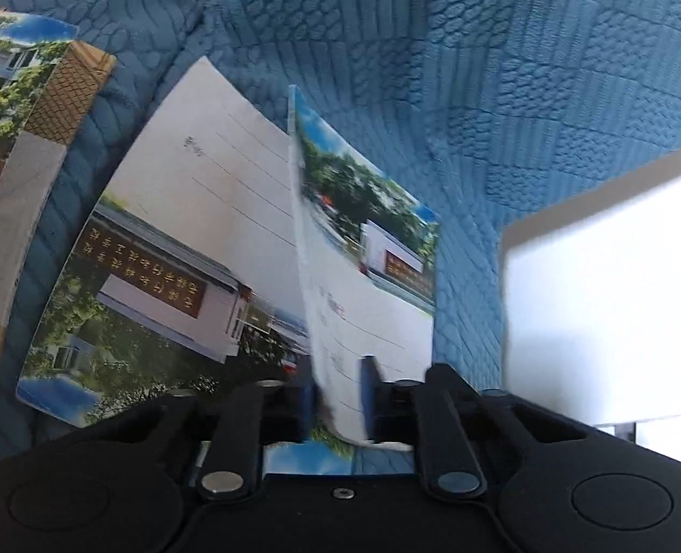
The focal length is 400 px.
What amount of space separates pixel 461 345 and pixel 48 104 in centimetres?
31.0

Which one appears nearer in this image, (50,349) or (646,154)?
(50,349)

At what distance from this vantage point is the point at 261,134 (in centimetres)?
21.8

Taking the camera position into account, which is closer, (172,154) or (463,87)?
(172,154)

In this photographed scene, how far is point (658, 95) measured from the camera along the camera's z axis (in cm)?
22.8

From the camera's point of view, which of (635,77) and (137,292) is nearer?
(137,292)

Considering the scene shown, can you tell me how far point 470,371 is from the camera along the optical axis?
30.6cm

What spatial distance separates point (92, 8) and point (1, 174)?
0.14 meters

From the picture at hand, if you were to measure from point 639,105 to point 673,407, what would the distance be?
29.1 centimetres

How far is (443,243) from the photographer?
0.33 m

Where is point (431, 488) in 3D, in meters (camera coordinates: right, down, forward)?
(0.015, 0.035, 0.059)

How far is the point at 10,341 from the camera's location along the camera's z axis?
0.11 m

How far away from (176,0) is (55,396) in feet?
0.74

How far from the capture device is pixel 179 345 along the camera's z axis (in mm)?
158

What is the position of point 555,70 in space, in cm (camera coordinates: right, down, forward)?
(15.7, -14.8, 23.5)

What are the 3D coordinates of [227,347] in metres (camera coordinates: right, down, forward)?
(-0.050, 0.032, 0.174)

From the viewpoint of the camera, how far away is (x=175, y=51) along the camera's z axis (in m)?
0.19

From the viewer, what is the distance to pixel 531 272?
17.70 inches

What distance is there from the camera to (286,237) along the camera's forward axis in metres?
0.21

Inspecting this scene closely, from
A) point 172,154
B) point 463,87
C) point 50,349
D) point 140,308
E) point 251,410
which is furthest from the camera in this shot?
point 463,87

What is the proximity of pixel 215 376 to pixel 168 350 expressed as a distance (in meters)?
0.02

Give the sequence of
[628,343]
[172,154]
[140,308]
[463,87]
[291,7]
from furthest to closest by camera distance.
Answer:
[628,343], [463,87], [291,7], [172,154], [140,308]

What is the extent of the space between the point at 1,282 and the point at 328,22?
0.23 metres
